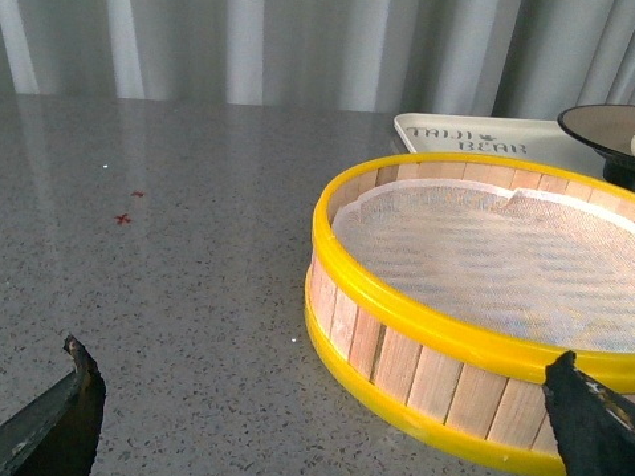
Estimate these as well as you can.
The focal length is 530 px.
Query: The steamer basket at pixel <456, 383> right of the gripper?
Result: yes
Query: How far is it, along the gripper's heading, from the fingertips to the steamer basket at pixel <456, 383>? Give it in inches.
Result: 3.4
